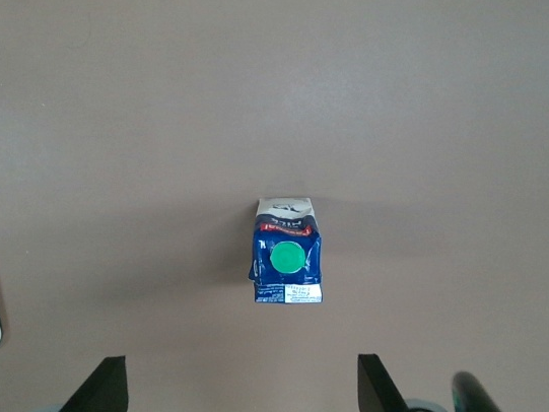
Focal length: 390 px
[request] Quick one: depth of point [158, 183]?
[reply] 581 mm
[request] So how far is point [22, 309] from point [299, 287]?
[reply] 483 mm
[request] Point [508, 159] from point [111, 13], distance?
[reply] 604 mm
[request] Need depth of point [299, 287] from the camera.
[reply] 402 mm
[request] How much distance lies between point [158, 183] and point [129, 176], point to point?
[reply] 45 mm
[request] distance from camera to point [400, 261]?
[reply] 602 mm
